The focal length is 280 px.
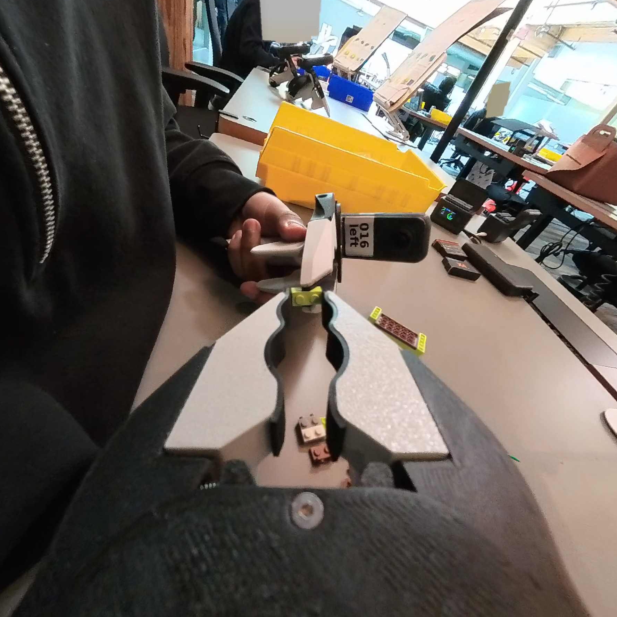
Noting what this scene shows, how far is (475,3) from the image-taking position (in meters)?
1.10

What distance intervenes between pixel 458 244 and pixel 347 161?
27.7 cm

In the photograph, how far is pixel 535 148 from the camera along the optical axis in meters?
2.37

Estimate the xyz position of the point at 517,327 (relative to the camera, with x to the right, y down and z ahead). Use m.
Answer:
(0.305, 0.029, 0.406)

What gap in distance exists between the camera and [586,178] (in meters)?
1.71

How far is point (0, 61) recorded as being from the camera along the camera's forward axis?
8.3 cm

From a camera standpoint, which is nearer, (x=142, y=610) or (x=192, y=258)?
(x=142, y=610)

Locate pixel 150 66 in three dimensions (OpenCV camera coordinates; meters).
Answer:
(-0.106, -0.162, 0.193)

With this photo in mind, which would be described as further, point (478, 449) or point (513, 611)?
point (478, 449)

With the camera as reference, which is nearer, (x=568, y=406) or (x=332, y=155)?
(x=568, y=406)

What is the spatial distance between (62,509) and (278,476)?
0.11 meters

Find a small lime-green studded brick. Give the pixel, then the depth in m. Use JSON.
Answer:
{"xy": [306, 297], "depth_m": 0.148}

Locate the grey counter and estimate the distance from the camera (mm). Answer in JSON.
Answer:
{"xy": [480, 363], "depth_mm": 320}

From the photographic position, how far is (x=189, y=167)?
30.2 cm

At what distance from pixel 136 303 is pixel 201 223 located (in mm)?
146

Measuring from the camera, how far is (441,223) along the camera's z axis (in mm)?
628

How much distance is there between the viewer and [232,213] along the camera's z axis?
29.6 centimetres

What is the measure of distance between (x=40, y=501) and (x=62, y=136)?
0.500 feet

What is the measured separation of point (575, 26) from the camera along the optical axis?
16.048ft
